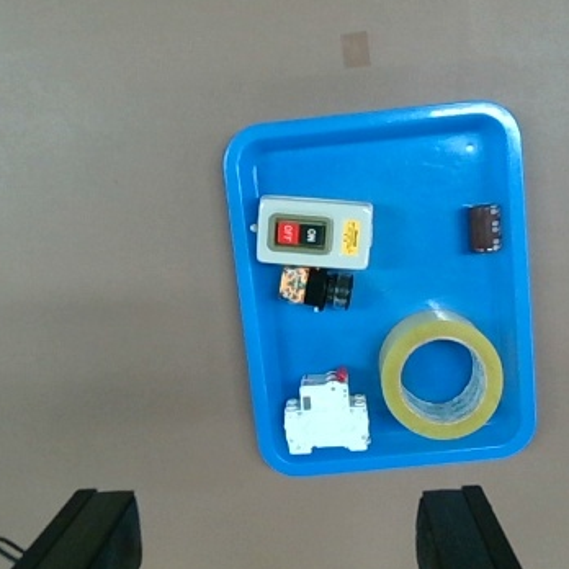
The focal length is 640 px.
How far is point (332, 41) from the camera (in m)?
0.570
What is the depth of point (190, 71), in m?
0.577
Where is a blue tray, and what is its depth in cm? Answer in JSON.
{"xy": [241, 179], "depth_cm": 56.8}
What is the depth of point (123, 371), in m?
0.626
